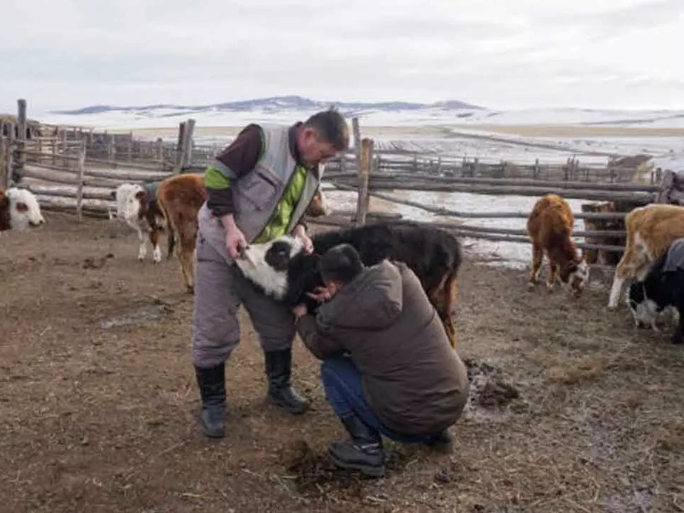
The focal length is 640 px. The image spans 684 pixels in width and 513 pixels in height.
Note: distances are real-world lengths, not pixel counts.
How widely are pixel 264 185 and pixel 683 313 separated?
4107 millimetres

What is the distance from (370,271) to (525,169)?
95.3ft

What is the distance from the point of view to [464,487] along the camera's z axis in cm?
330

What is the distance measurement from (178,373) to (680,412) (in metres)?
3.49

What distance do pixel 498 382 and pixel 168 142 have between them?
41071 mm

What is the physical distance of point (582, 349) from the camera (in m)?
5.61

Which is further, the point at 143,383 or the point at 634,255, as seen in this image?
the point at 634,255

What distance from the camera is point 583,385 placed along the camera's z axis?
15.6 ft

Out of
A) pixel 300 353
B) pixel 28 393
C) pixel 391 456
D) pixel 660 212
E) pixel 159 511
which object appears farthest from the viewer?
pixel 660 212

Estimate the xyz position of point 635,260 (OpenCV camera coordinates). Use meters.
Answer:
(3.19, 0.04, 7.09)

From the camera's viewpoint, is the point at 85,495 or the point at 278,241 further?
the point at 278,241

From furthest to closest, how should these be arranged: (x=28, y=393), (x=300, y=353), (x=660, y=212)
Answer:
1. (x=660, y=212)
2. (x=300, y=353)
3. (x=28, y=393)

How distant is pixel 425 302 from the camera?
338 centimetres

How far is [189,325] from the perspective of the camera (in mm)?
6035

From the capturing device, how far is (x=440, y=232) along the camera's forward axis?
15.9ft

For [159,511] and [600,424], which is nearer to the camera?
[159,511]

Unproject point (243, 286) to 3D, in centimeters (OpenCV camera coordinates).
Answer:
(-58, 17, 377)

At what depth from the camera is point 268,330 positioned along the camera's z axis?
3.97 meters

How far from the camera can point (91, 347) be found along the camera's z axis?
5.28 meters

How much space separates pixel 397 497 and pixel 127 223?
7383 millimetres

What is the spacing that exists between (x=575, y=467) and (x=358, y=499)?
4.11 feet

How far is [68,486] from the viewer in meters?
3.15

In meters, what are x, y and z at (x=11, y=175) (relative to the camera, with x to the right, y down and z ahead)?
(-6.87, -1.68, 13.07)
